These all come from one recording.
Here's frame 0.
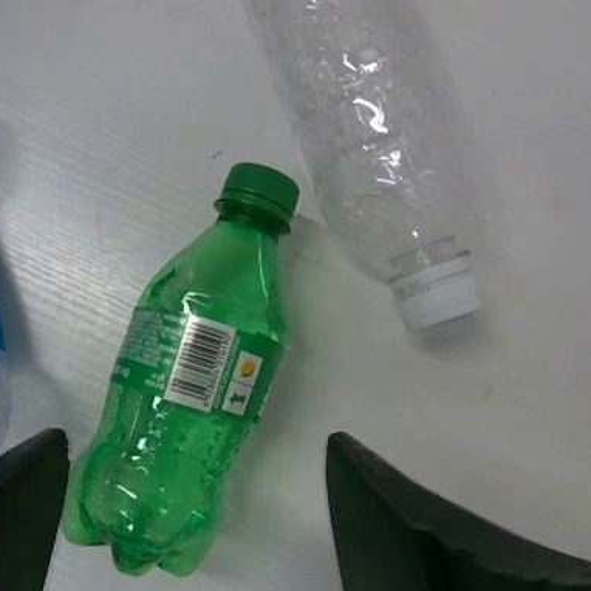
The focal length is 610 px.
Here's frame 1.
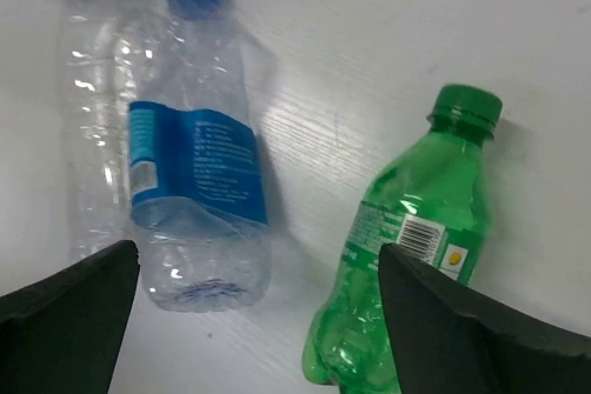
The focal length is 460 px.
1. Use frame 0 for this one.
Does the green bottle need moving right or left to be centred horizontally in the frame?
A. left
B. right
B
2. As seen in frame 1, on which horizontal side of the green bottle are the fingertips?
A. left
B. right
A
